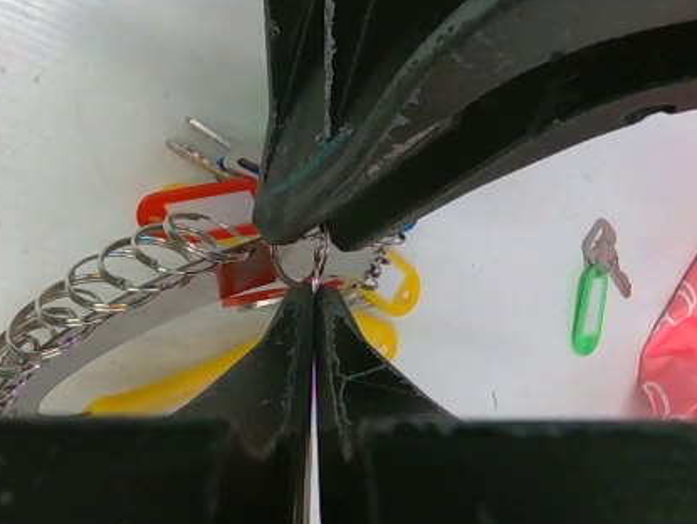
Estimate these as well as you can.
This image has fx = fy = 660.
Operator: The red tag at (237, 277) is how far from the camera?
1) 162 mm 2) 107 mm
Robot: 1
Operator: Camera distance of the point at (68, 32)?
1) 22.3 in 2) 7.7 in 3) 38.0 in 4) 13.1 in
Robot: 2
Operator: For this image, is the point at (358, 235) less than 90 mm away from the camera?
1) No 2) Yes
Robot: 1
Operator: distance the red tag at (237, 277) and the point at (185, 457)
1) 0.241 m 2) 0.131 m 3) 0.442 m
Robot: 2
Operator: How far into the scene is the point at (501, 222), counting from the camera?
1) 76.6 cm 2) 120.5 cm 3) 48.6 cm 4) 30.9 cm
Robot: 4
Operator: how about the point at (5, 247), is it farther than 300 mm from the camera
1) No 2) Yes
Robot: 1
